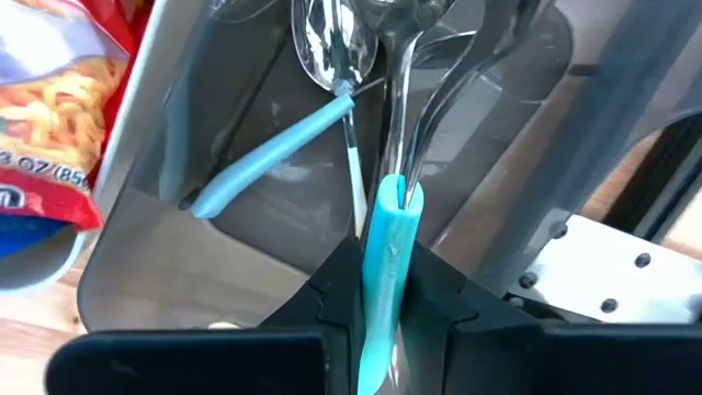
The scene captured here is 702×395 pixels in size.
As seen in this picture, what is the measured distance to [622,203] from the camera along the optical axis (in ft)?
0.64

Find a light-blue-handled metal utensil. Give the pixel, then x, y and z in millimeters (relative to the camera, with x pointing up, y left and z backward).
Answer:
[388,224], at (-6, -9, -76)

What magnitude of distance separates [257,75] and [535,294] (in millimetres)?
179

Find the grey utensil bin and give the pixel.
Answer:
[139,165]

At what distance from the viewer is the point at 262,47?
0.16 meters

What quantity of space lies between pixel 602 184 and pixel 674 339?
0.19 m

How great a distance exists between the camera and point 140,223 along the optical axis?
18.1 cm

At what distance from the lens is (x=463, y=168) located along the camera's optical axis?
0.601 feet

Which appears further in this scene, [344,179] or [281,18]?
[344,179]

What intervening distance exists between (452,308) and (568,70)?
158 mm

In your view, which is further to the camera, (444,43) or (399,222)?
(444,43)

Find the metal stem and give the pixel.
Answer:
(400, 121)

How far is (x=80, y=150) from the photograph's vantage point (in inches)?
3.21

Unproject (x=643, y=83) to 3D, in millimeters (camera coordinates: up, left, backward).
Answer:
(49, -131, -156)

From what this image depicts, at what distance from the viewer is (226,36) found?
0.511 feet

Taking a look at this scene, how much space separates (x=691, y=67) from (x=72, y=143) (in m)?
0.24

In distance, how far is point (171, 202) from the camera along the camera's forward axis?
179 millimetres

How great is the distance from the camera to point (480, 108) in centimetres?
17.2

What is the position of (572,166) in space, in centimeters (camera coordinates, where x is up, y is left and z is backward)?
(1.4, -10.8, -17.0)

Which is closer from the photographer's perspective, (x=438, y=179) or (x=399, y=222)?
(x=399, y=222)
